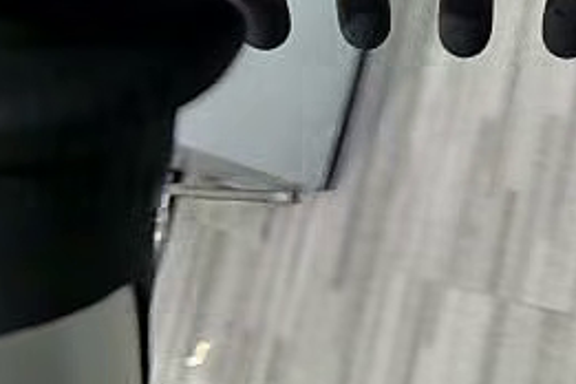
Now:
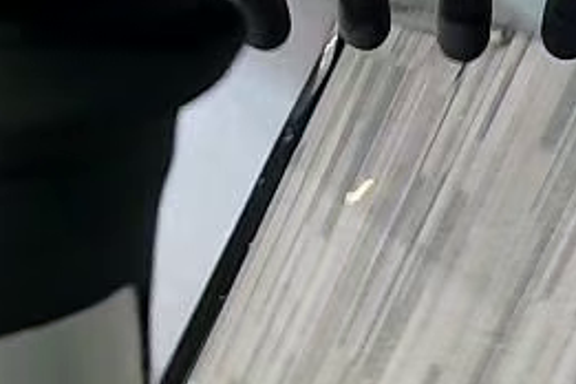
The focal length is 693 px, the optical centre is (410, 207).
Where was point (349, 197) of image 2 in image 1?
[190, 362]
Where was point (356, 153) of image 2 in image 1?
[193, 316]
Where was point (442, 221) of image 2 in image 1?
[267, 372]
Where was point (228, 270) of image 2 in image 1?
out of view
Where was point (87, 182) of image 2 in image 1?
on the gripper
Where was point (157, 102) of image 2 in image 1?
on the gripper
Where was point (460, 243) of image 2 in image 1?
out of view
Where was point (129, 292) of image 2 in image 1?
on the gripper
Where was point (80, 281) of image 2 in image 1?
on the gripper
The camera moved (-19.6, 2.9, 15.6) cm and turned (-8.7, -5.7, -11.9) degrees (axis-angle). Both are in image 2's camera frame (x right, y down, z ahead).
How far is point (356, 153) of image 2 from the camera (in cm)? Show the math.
Match in image 1: (193, 316)
Lens distortion: small
With the camera's turn undone = (193, 316) rotated by (8.7, 5.7, 11.9) degrees = (261, 171)
Shift in x = 261 - 356 = -95 px
Pixels from centre = 261 - 410 = -149 px
Depth = (focal length * move right - pixels from centre * move ahead) / shift = (693 * (-19.6) - (-149) * 15.6) / (-95) = (-13582.8 - (-2324.4)) / (-95) = -11258.4 / (-95) = 118.5 cm
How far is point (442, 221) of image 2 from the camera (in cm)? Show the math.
Match in image 1: (267, 372)
Lens distortion: small
With the camera's turn undone = (267, 372) rotated by (8.7, 5.7, 11.9) degrees = (321, 238)
Shift in x = 321 - 442 = -121 px
Pixels from centre = 321 - 410 = -89 px
Depth = (focal length * move right - pixels from centre * move ahead) / shift = (693 * (-19.6) - (-89) * 15.6) / (-121) = (-13582.8 - (-1388.4)) / (-121) = -12194.4 / (-121) = 100.8 cm
